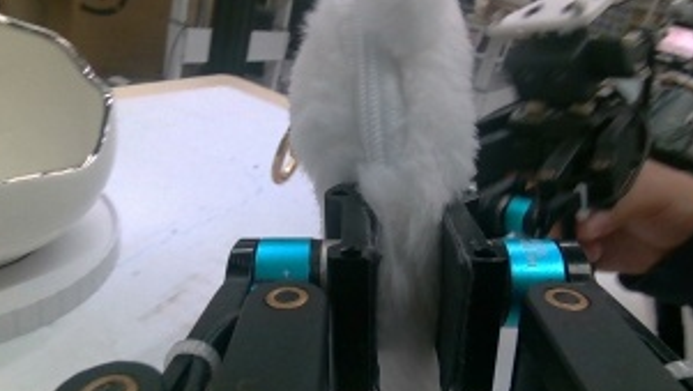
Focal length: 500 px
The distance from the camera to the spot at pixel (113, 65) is 244 centimetres.
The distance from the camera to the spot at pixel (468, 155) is 10 centimetres.
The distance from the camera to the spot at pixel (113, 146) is 24 centimetres.
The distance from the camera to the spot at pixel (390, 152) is 10 centimetres.
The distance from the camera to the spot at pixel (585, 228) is 26 centimetres.
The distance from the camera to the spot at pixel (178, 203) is 35 centimetres.
